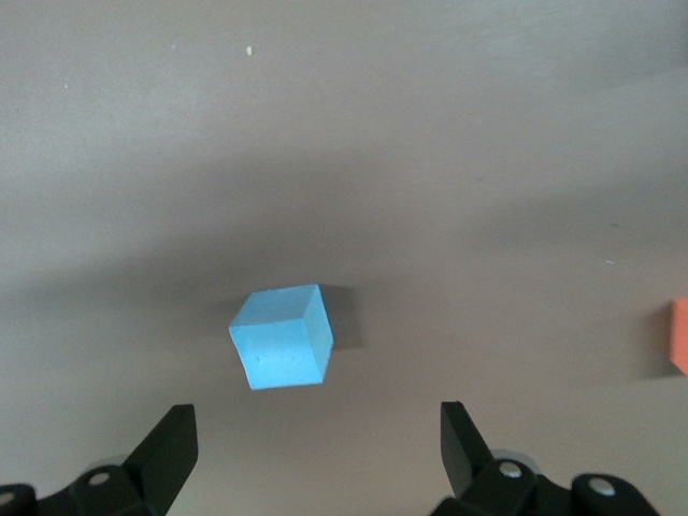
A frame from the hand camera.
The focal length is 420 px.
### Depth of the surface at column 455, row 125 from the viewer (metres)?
About 0.298 m

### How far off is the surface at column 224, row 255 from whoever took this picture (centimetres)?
About 36.2 cm

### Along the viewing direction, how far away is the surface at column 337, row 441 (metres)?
About 0.427 m

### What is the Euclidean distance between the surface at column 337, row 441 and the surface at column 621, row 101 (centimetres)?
About 38.3 cm

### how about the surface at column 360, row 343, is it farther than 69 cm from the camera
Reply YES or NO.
NO

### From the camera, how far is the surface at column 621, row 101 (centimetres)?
About 27.8 cm

